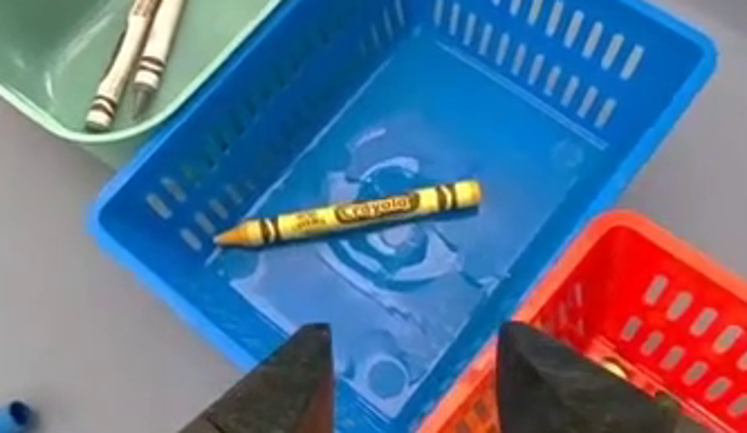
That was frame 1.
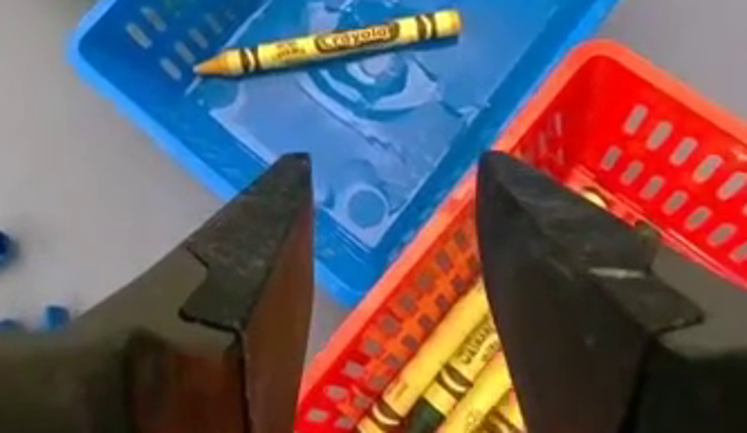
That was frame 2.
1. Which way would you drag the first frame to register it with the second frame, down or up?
up
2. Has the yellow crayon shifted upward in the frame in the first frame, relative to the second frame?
no
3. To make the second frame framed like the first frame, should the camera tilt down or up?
up
